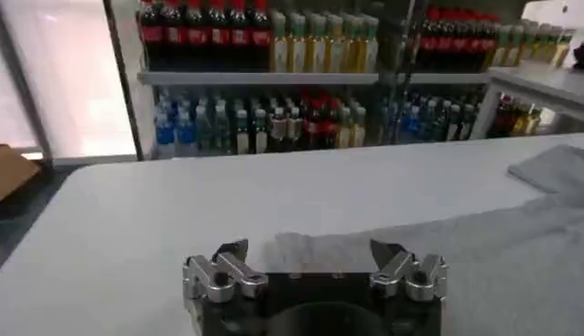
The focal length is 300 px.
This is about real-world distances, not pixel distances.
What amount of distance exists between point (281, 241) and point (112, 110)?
168.8cm

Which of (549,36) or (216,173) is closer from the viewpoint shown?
(216,173)

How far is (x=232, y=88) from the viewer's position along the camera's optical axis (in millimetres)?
1308

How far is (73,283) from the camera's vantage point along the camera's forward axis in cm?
22.2

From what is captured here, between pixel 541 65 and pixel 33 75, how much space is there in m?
2.175

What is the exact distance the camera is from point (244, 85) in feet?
4.301

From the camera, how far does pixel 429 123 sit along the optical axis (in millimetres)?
1387

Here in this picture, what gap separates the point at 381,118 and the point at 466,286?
3.562 feet

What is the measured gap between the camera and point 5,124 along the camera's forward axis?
1551 millimetres

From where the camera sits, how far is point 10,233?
127.5 cm

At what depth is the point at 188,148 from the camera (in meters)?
1.174

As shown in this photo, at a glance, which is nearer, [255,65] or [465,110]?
[255,65]

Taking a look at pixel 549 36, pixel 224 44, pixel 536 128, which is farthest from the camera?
pixel 536 128

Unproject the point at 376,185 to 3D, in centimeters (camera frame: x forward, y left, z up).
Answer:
(36.5, -10.1, -1.7)

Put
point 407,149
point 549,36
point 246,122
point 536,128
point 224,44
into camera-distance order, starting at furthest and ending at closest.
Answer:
point 536,128 > point 549,36 > point 246,122 > point 224,44 > point 407,149

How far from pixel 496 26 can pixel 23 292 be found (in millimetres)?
1689

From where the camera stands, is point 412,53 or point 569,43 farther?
point 569,43

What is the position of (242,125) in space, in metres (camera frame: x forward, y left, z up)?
(1.183, 0.199, 0.182)

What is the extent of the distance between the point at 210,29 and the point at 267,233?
0.941m

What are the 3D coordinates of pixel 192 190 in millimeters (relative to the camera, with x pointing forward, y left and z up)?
(334, 111, -20)

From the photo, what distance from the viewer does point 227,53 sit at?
3.527ft

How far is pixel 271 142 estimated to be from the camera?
1.251 meters

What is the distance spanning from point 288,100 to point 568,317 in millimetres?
1174
